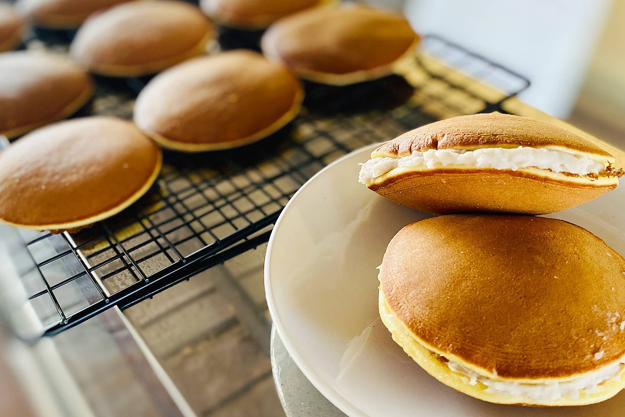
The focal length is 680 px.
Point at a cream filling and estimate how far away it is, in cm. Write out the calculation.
Position in the image: (484, 161)
Opposite edges: (362, 165), (604, 165)
Span in the image = 604 - 362 = 242 px
Actual span ≈ 8.4 cm
Depth = focal length * actual span / span in the image = 680 * 8.4 / 242 = 23.6 cm
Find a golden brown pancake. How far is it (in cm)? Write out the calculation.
Position in the image: (218, 102)
Opposite edges: (134, 115), (302, 89)
Span in the image = sqrt((302 - 134)^2 + (115 - 89)^2) = 170 px
Actual span ≈ 10.0 cm
Depth = focal length * actual span / span in the image = 680 * 10.0 / 170 = 40.0 cm
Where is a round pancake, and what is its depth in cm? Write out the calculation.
Position in the image: (490, 180)
Opposite edges: (372, 156), (621, 171)
Span in the image = sqrt((621 - 372)^2 + (171 - 156)^2) = 249 px
Actual span ≈ 8.9 cm
Depth = focal length * actual span / span in the image = 680 * 8.9 / 249 = 24.3 cm
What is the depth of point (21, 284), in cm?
32.0
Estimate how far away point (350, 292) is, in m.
0.258
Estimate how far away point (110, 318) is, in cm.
30.6
